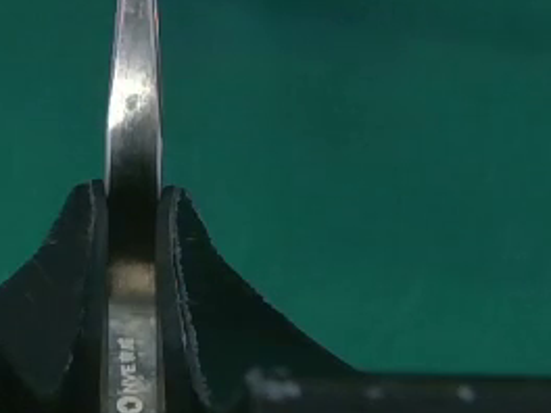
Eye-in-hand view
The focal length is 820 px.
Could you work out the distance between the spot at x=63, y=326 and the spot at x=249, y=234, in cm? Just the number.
15.1
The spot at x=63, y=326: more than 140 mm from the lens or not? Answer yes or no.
no
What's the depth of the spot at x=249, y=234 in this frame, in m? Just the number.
0.234
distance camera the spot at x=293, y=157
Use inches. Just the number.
8.6
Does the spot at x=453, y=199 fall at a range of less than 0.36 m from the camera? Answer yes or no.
yes
